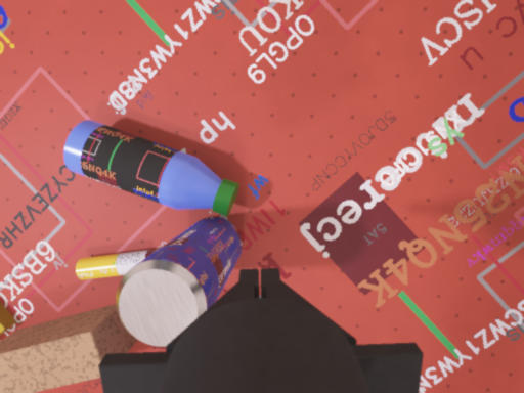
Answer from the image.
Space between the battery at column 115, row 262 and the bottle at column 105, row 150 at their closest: 5.3 cm
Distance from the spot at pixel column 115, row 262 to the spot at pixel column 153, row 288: 14.7 cm
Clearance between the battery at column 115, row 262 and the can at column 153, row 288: 3.5 cm
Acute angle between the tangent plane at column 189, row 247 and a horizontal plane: 90°
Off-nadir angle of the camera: 9°
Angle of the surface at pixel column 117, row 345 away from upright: 0°
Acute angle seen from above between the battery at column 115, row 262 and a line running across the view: 9°
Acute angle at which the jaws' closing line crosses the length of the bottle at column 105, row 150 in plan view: 21°
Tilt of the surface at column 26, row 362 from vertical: 90°
